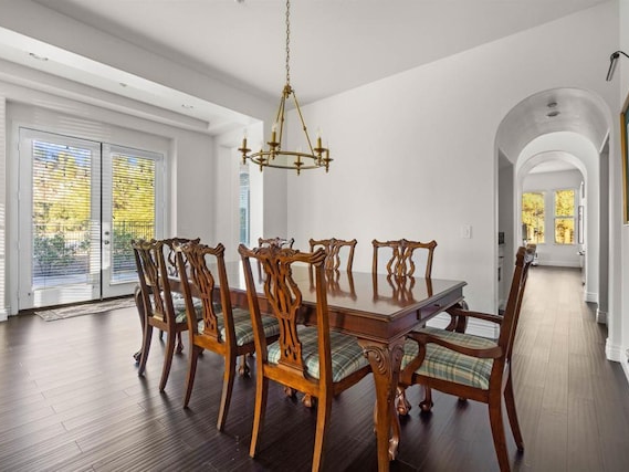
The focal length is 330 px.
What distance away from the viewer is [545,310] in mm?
4526

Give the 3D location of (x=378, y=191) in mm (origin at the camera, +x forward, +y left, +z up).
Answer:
(4280, -835, 572)

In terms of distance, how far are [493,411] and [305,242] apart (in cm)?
385

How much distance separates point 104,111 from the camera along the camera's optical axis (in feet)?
16.2

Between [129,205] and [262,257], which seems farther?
[129,205]

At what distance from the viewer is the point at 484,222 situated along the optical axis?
3423 millimetres

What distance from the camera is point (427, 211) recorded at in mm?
3855

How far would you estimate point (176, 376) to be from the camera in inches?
103

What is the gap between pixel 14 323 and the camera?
4.03 meters

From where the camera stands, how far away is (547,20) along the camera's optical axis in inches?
119

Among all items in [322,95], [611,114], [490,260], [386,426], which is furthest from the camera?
[322,95]

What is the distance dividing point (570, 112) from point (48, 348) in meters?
5.81

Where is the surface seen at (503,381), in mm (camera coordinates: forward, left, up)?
(1537, -888, -684)

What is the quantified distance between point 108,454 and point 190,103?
3.98m

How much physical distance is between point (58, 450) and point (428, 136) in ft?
13.3

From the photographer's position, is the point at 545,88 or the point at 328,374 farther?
the point at 545,88

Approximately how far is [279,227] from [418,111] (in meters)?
2.57

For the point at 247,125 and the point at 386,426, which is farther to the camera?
the point at 247,125

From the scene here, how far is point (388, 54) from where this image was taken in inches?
144

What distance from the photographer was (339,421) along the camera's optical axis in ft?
6.49

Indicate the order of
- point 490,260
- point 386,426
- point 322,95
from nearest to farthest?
point 386,426 < point 490,260 < point 322,95

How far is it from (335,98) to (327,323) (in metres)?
4.04

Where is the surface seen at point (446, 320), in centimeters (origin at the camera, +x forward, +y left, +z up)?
(384, -154, -98)
